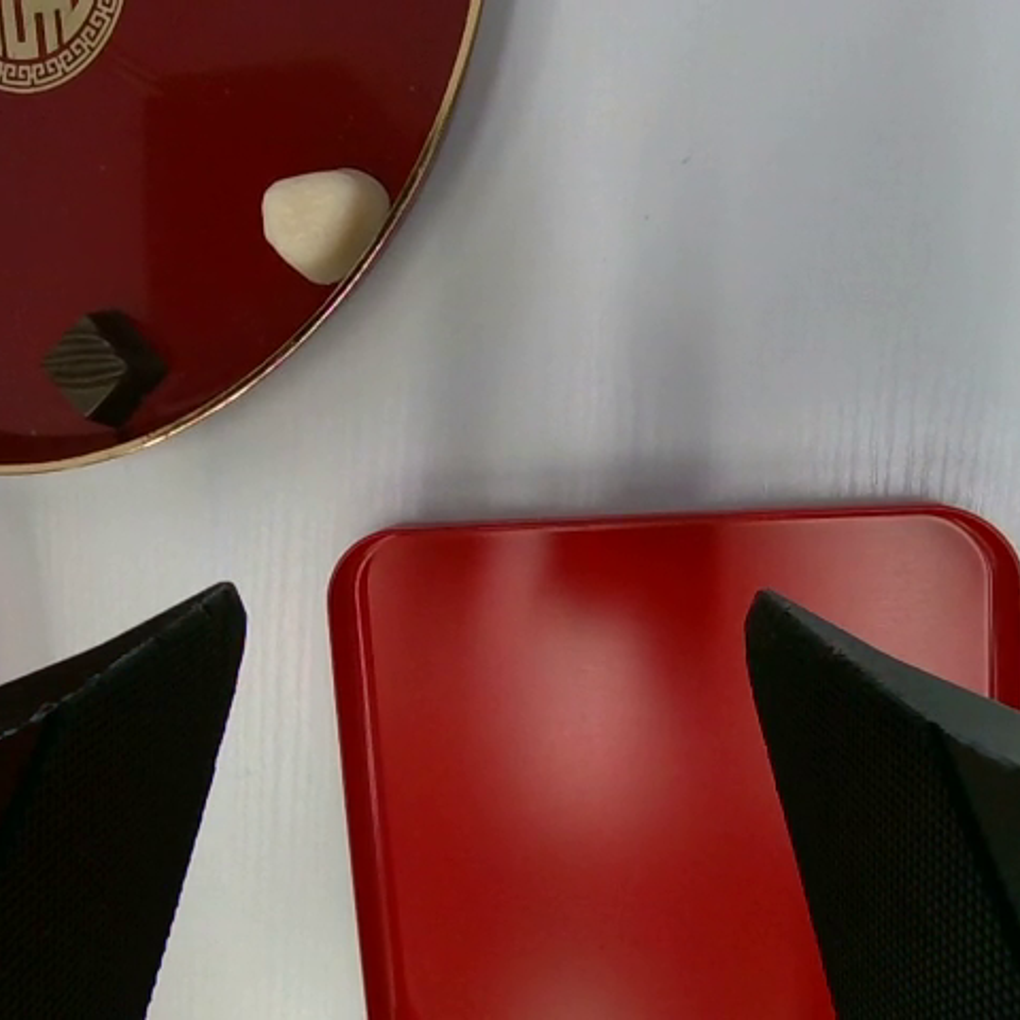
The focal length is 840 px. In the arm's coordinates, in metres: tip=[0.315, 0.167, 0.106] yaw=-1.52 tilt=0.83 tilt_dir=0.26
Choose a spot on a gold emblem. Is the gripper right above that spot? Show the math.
Gold emblem: at (28, 43)
Spot straight below the gripper: (565, 552)
Error right in the picture ~ -0.164 m
Error up in the picture ~ 0.150 m
Picture right, in the arm's axes = (cos(yaw), sin(yaw)) = (cos(-1.52), sin(-1.52)) = (0.051, -0.999)
Picture up, in the arm's axes = (-sin(yaw), cos(yaw)) = (0.999, 0.051)
Move = error right * picture right + error up * picture up = -0.164 * (0.051, -0.999) + 0.150 * (0.999, 0.051) = (0.141, 0.171) m
Target = tip + move = (0.315, 0.167) + (0.141, 0.171) = (0.456, 0.338) m
Distance to move = sqrt(0.141**2 + 0.171**2) = 0.222 m
Lined up (within 0.02 m)? 0.222 >= 0.02, so no
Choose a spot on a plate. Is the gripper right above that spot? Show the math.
Plate: at (43, 164)
Spot straight below the gripper: (565, 552)
Error right in the picture ~ -0.160 m
Error up in the picture ~ 0.114 m
Picture right, in the arm's axes = (cos(yaw), sin(yaw)) = (cos(-1.52), sin(-1.52)) = (0.051, -0.999)
Picture up, in the arm's axes = (-sin(yaw), cos(yaw)) = (0.999, 0.051)
Move = error right * picture right + error up * picture up = -0.160 * (0.051, -0.999) + 0.114 * (0.999, 0.051) = (0.106, 0.166) m
Target = tip + move = (0.315, 0.167) + (0.106, 0.166) = (0.421, 0.333) m
Distance to move = sqrt(0.106**2 + 0.166**2) = 0.197 m
Lined up (within 0.02 m)? 0.197 >= 0.02, so no
